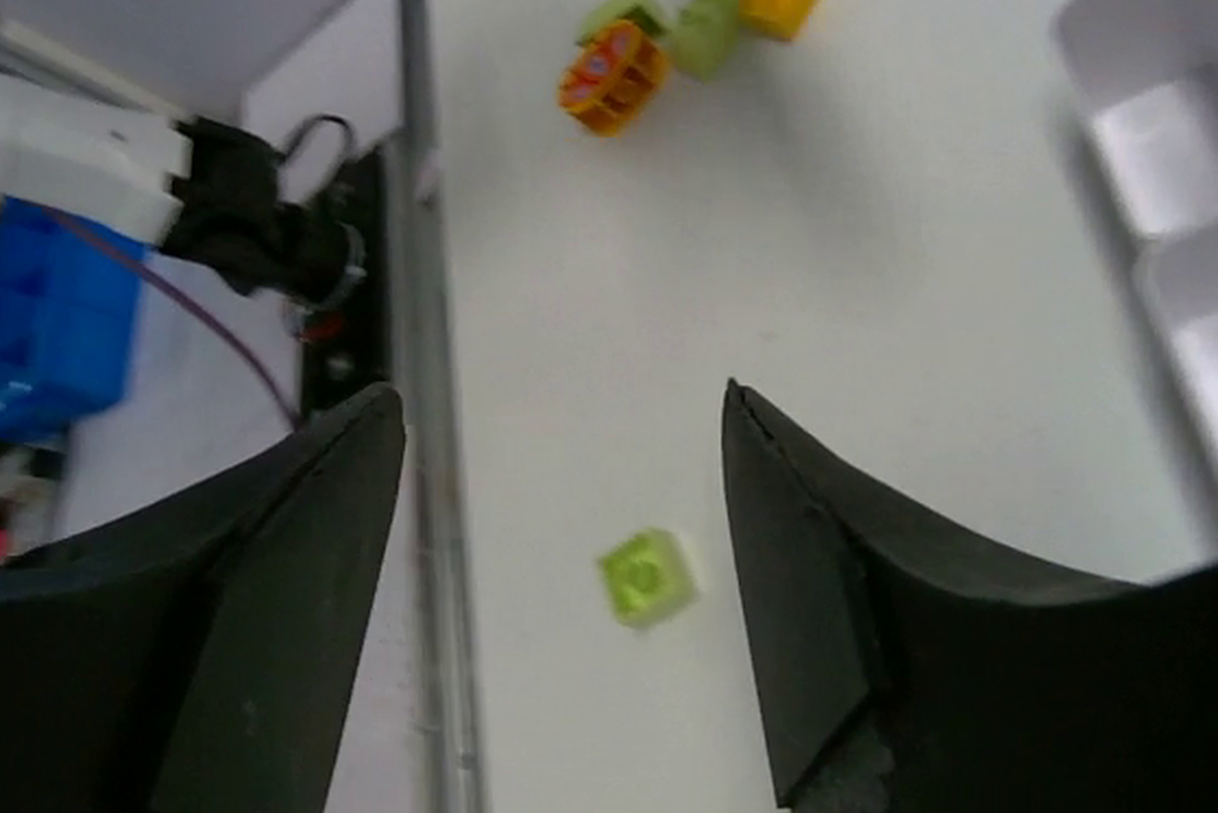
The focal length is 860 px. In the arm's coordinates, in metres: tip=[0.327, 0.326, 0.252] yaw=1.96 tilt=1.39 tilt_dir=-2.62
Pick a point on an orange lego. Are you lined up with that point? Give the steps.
Orange lego: pixel (615, 75)
Going straight down, the gripper lands at: (949, 579)
Error right in the image ≈ -0.126 m
Error up in the image ≈ 0.283 m
Image right, in the arm's axes = (cos(yaw), sin(yaw)) = (cos(1.96), sin(1.96)) = (-0.379, 0.925)
Image up, in the arm's axes = (-sin(yaw), cos(yaw)) = (-0.925, -0.379)
Move = error right * image right + error up * image up = -0.126 * (-0.379, 0.925) + 0.283 * (-0.925, -0.379) = (-0.214, -0.224) m
Goal = tip + move = (0.327, 0.326) + (-0.214, -0.224) = (0.113, 0.102) m
Length of the move = sqrt((-0.214)^2 + (-0.224)^2) = 0.310 m
Lined up (within 0.02 m)? 0.310 >= 0.02, so no
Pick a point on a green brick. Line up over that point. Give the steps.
Green brick: pixel (650, 587)
Going straight down, the gripper lands at: (949, 579)
Error right in the image ≈ -0.123 m
Error up in the image ≈ 0.006 m
Image right, in the arm's axes = (cos(yaw), sin(yaw)) = (cos(1.96), sin(1.96)) = (-0.379, 0.925)
Image up, in the arm's axes = (-sin(yaw), cos(yaw)) = (-0.925, -0.379)
Move = error right * image right + error up * image up = -0.123 * (-0.379, 0.925) + 0.006 * (-0.925, -0.379) = (0.041, -0.116) m
Goal = tip + move = (0.327, 0.326) + (0.041, -0.116) = (0.368, 0.210) m
Length of the move = sqrt(0.041^2 + (-0.116)^2) = 0.123 m
Already lined up (within 0.02 m)? 0.123 >= 0.02, so no
